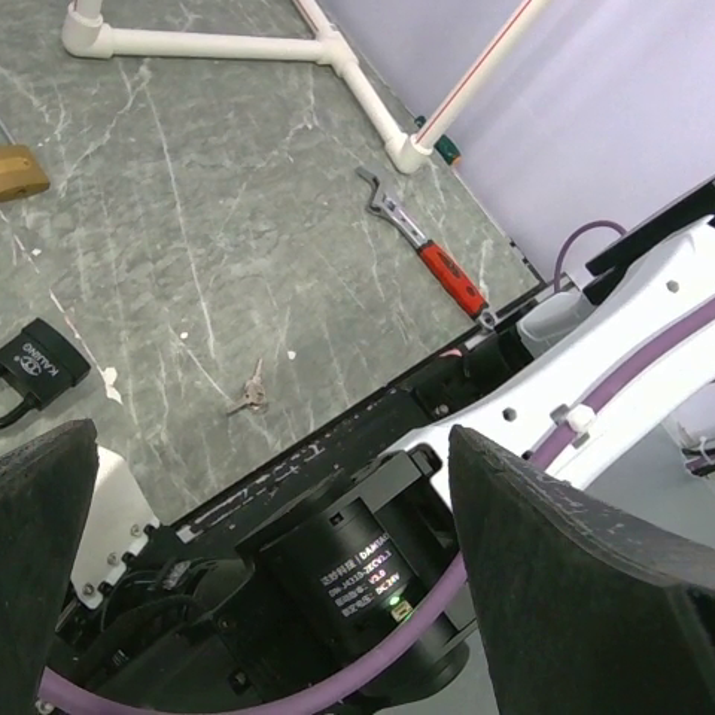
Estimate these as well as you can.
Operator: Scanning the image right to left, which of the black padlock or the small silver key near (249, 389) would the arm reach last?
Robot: the black padlock
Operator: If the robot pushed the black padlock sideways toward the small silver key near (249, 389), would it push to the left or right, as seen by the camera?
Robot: right
